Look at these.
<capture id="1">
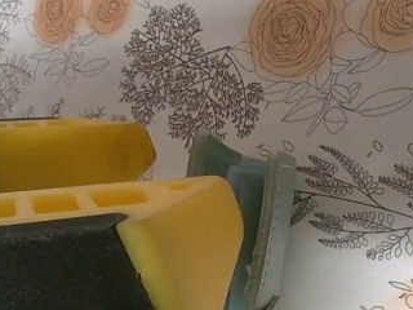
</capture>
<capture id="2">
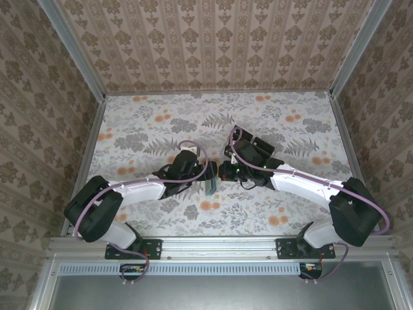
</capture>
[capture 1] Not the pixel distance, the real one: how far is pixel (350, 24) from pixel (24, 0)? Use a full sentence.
The straight-line distance between pixel (350, 24) and pixel (24, 0) is 20.3 cm.

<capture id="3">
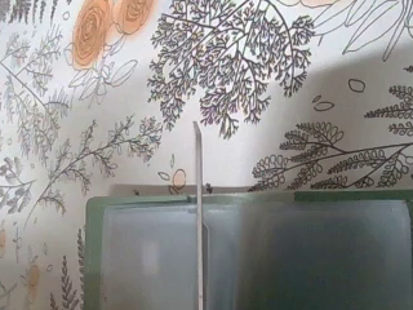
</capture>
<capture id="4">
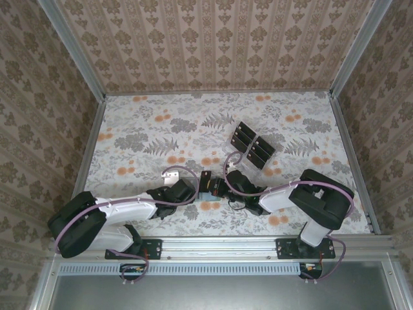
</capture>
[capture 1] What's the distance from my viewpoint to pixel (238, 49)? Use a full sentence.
Seen from the camera, pixel (238, 49) lies at a depth of 21.9 cm.

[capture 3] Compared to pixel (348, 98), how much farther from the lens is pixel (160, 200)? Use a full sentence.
Compared with pixel (348, 98), pixel (160, 200) is farther from the lens by 3.8 cm.

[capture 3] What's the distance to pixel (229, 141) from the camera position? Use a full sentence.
The photo places pixel (229, 141) at a depth of 16.2 cm.

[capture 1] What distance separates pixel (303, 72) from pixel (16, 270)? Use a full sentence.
The segment joining pixel (303, 72) and pixel (16, 270) has a length of 15.1 cm.

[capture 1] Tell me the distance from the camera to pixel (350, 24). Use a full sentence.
From the lens, pixel (350, 24) is about 19.3 cm away.

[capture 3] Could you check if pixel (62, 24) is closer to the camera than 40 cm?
Yes

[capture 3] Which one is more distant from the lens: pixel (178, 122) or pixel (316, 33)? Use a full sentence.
Of the two, pixel (178, 122) and pixel (316, 33), the farther is pixel (178, 122).

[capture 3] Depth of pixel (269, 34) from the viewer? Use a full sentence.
The z-distance from the camera to pixel (269, 34) is 15.9 cm.

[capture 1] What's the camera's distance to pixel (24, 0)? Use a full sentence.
In camera coordinates, pixel (24, 0) has a depth of 30.8 cm.

